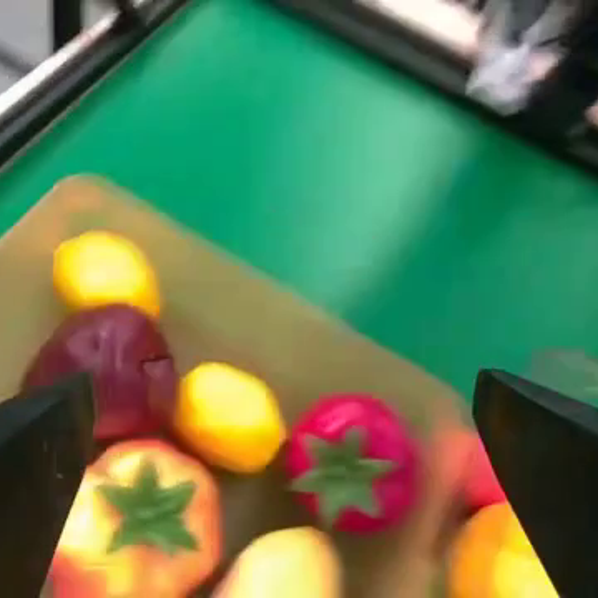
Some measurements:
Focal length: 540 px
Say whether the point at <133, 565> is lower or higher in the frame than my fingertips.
lower
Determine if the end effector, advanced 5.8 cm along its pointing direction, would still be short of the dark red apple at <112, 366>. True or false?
true
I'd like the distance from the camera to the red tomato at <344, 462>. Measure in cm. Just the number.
25.6
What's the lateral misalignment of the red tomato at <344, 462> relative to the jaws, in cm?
right by 3.8
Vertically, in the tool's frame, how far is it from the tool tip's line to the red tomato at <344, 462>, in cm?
down by 10.3
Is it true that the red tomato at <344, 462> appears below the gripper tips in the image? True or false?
true
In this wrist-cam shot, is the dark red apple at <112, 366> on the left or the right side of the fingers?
left
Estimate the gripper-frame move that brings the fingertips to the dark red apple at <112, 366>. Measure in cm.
left by 7.1; down by 5.8; forward by 12.9
